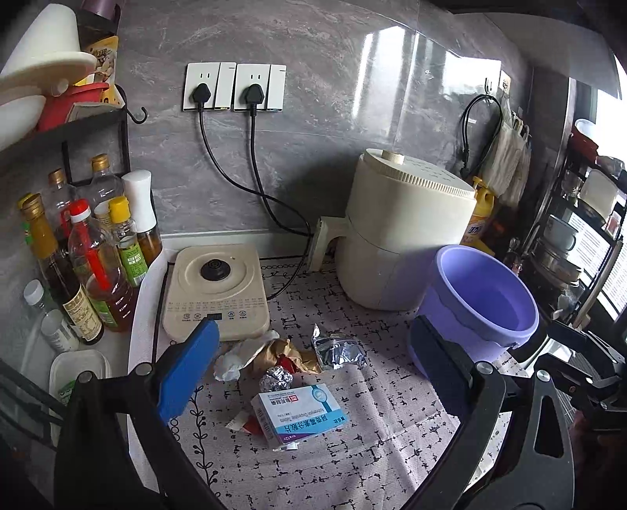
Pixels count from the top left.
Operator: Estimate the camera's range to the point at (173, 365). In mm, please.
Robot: 70
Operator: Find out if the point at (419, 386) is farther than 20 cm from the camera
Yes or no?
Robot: Yes
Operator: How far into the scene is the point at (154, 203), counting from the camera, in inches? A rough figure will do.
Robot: 16
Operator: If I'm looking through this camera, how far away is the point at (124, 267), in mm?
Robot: 318
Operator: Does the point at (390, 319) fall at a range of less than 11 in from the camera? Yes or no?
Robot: No
